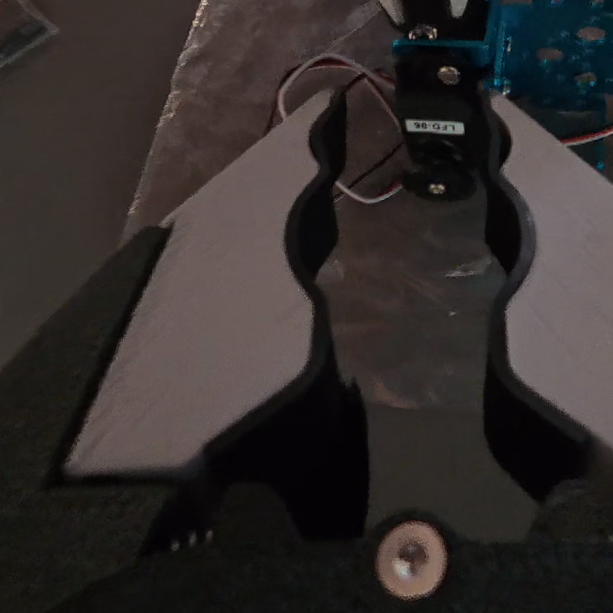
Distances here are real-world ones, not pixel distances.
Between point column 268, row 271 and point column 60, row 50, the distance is one hundred ninety-one millimetres.
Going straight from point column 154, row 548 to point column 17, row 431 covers twenty-one millimetres.
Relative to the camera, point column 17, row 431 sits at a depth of seventy-seven millimetres.
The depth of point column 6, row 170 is two hundred twenty-five millimetres.
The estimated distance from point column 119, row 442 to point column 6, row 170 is one hundred eighty-one millimetres.
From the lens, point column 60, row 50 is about two hundred thirty-four millimetres away.
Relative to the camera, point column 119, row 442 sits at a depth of seventy-four millimetres.
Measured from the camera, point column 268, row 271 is eighty-nine millimetres away.
